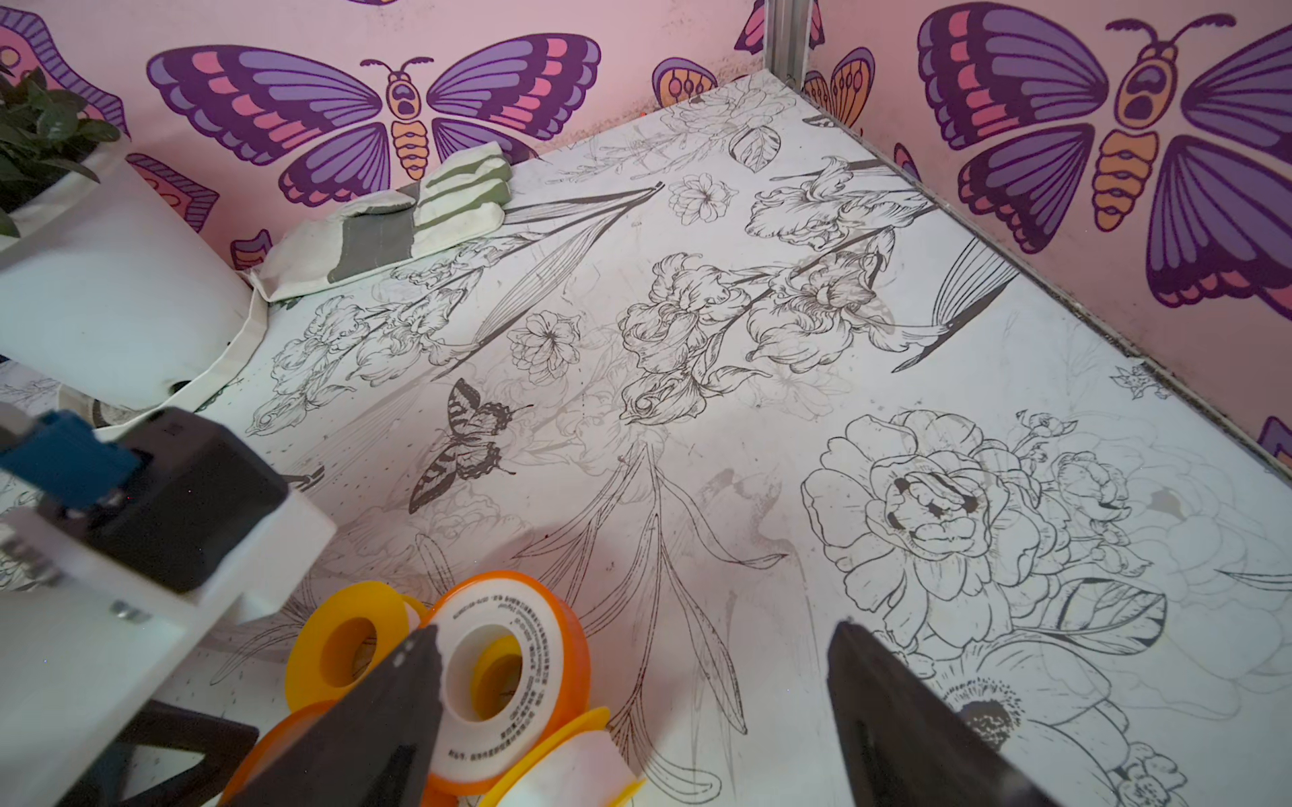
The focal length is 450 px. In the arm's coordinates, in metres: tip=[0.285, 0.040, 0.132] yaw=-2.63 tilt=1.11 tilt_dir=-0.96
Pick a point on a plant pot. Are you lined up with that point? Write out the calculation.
Plant pot: at (123, 300)
Where the gripper would land if lowered vertically: (695, 708)
Offset right in the image ≈ -0.367 m
Offset up in the image ≈ 0.215 m
Image right, in the arm's axes = (cos(yaw), sin(yaw)) = (cos(-2.63), sin(-2.63)) = (-0.872, -0.490)
Image up, in the arm's axes = (-sin(yaw), cos(yaw)) = (0.490, -0.872)
Move = offset right · image right + offset up · image up = -0.367 · (-0.872, -0.490) + 0.215 · (0.490, -0.872) = (0.425, -0.008) m
New position = tip + move = (0.285, 0.040) + (0.425, -0.008) = (0.710, 0.032) m
Distance to move = √(0.425² + (-0.008)²) = 0.425 m
Lined up (within 0.02 m)? 0.425 ≥ 0.02, so no
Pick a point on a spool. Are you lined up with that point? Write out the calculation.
Spool: at (365, 617)
Where the gripper would land if lowered vertically: (695, 708)
Offset right in the image ≈ -0.153 m
Offset up in the image ≈ 0.033 m
Image right, in the arm's axes = (cos(yaw), sin(yaw)) = (cos(-2.63), sin(-2.63)) = (-0.872, -0.490)
Image up, in the arm's axes = (-sin(yaw), cos(yaw)) = (0.490, -0.872)
Move = offset right · image right + offset up · image up = -0.153 · (-0.872, -0.490) + 0.033 · (0.490, -0.872) = (0.150, 0.046) m
New position = tip + move = (0.285, 0.040) + (0.150, 0.046) = (0.435, 0.086) m
Distance to move = √(0.150² + 0.046²) = 0.157 m
Lined up (within 0.02 m)? 0.157 ≥ 0.02, so no
